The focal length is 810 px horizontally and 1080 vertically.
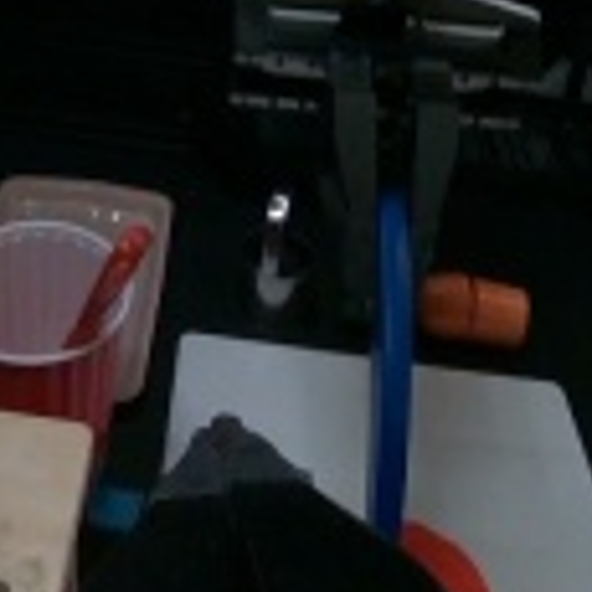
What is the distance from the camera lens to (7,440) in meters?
0.346

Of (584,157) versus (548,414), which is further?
(584,157)

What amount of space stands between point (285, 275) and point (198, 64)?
0.306 metres

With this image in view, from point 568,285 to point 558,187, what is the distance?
0.109 metres

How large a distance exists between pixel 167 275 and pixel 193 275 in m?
0.019

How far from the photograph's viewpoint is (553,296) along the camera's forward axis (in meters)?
0.655

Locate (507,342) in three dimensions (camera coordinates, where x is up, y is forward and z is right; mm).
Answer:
(-25, 590, 148)

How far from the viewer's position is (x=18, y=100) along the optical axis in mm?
742

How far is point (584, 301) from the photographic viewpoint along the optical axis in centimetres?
65.5

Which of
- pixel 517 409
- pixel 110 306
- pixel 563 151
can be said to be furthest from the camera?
pixel 563 151

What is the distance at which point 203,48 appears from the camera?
2.771 ft

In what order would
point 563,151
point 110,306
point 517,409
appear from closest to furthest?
point 110,306 < point 517,409 < point 563,151

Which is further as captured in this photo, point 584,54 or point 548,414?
point 584,54

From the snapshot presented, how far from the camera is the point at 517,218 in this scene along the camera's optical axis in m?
0.721

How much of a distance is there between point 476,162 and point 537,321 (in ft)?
0.562

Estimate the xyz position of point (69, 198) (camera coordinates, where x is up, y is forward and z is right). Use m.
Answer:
(0.060, 0.648, -0.185)

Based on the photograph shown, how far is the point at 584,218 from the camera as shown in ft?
2.414

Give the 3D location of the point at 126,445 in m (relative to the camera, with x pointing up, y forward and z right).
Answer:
(-0.069, 0.487, -0.105)

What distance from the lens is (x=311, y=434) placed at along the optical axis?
513mm

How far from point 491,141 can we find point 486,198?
0.253 feet

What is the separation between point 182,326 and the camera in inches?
22.29

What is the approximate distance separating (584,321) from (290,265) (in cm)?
22.7

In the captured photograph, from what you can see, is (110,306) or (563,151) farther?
(563,151)
